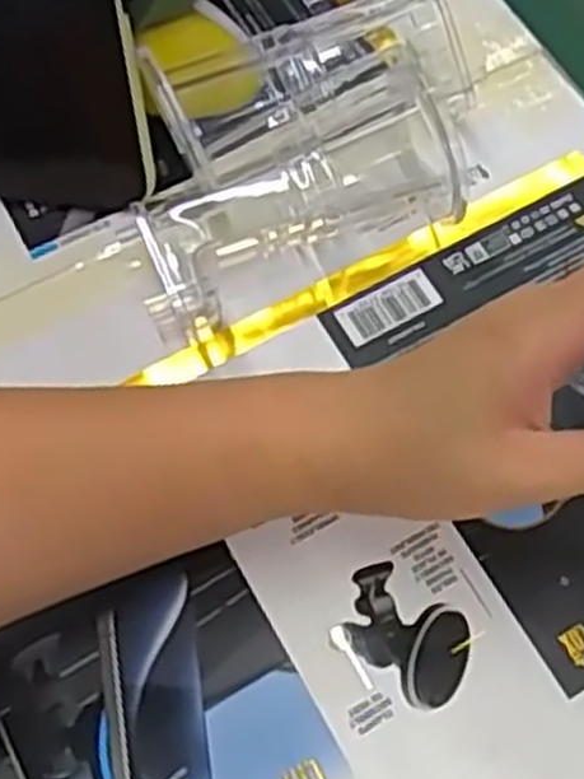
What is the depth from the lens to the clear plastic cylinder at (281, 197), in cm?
41.0
